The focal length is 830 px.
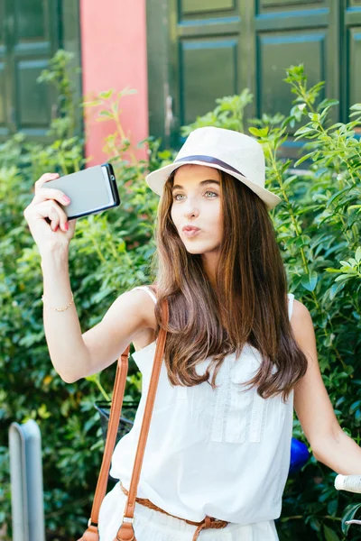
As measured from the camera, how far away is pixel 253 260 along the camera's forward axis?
2.22 meters

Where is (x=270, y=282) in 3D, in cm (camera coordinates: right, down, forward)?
(24, 3, 223)

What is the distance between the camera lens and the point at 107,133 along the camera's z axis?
209 inches

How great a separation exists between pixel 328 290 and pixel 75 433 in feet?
6.65

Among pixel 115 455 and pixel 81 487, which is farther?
pixel 81 487

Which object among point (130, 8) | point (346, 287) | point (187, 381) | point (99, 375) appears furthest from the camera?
point (130, 8)

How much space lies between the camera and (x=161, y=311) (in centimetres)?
213

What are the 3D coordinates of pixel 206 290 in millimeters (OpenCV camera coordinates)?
(68, 54, 2197)

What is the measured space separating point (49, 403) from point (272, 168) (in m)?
2.21

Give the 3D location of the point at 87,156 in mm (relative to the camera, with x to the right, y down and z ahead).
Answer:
(-616, -752, 5453)

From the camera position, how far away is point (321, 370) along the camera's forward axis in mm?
2684

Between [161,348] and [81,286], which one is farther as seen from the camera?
[81,286]

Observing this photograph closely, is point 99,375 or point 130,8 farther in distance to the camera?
point 130,8

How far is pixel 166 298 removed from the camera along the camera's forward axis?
2.17 m

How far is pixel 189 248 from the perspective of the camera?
6.98 feet

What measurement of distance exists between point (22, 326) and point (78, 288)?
42cm

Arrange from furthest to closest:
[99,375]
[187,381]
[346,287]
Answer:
[99,375] → [346,287] → [187,381]

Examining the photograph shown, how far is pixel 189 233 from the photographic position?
6.96 ft

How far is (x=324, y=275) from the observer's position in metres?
2.73

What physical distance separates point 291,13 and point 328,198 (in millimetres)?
2050

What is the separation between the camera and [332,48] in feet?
13.5

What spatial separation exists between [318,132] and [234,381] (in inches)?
35.6

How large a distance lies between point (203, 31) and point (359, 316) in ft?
8.66
